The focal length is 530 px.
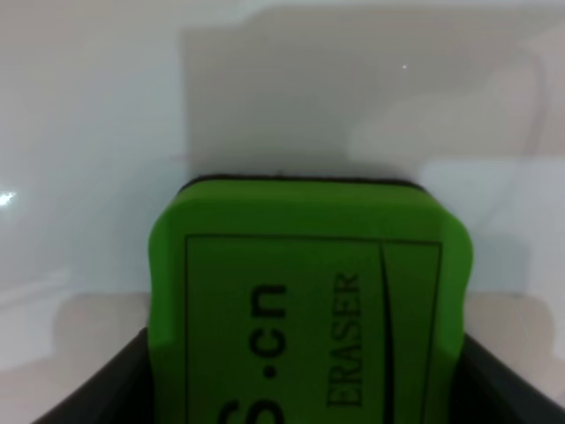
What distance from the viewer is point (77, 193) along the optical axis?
0.11 metres

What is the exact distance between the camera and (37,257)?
4.42 inches

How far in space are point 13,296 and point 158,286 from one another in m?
0.04

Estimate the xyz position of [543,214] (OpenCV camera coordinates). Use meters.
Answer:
(0.052, 0.000, 0.111)

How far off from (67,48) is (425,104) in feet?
0.22

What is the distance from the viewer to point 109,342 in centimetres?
12.0

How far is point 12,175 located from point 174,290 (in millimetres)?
43

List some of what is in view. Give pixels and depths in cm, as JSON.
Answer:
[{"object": "eraser", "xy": [309, 301], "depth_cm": 9.2}, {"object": "whiteboard", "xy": [266, 88], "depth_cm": 10.0}]

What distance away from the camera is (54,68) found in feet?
0.32

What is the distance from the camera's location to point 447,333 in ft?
0.31

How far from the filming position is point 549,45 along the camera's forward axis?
9.9 centimetres

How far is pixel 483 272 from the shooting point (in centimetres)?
11.5

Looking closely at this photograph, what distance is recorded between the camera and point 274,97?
0.10m

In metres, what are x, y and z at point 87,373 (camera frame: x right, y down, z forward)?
(-0.045, 0.036, 0.123)

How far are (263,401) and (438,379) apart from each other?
0.102 feet
